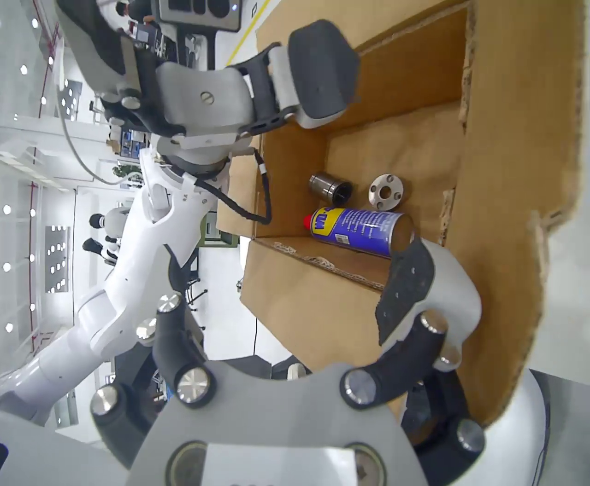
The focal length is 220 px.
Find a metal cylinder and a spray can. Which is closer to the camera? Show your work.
Metal cylinder: at (337, 191), depth ≈ 40.9 cm
Spray can: at (381, 233), depth ≈ 29.7 cm
Depths: 29.7 < 40.9
Closer: spray can
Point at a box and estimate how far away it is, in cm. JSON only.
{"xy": [443, 63], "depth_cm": 20.6}
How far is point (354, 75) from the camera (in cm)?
12.8
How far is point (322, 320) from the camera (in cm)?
25.3
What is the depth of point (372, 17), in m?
0.193
